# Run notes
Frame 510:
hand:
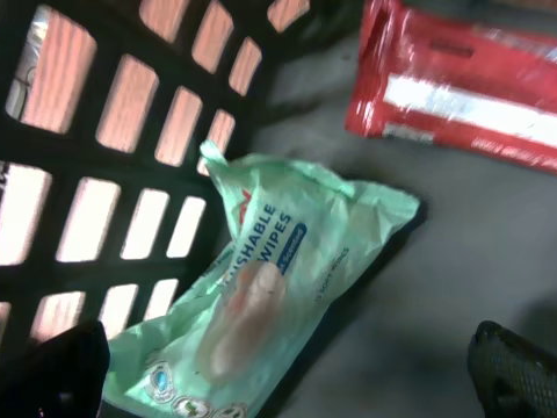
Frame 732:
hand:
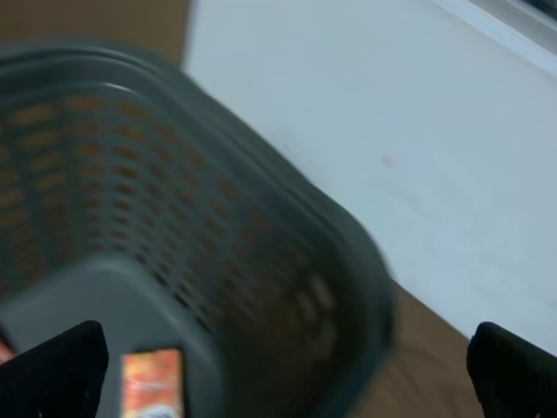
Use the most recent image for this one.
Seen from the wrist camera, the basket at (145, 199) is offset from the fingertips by 13.6 centimeters left.
